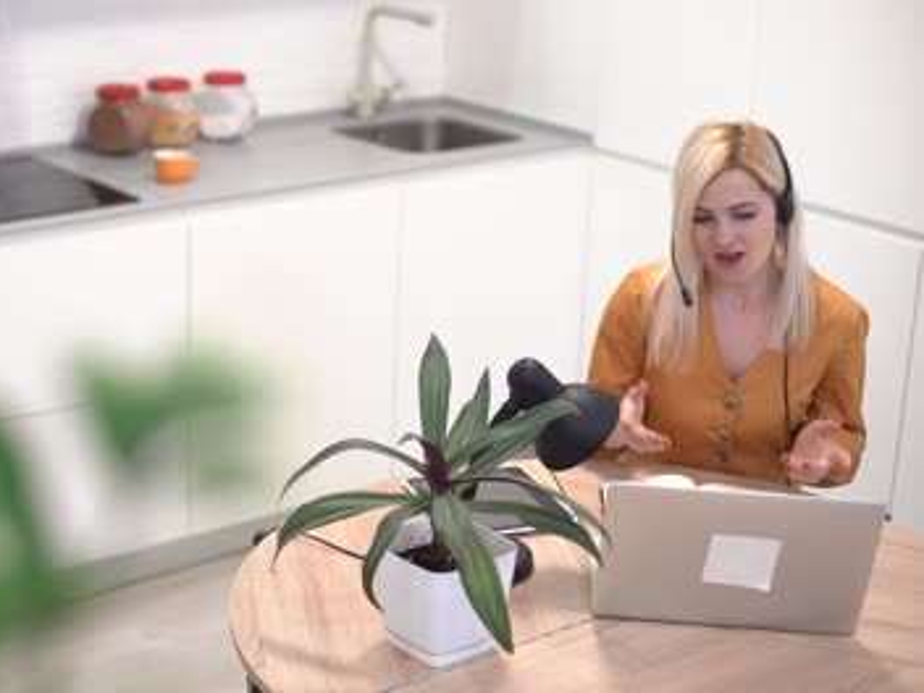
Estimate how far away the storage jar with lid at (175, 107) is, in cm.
371.3
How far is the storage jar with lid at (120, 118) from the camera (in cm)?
365.2
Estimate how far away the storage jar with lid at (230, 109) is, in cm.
380.9
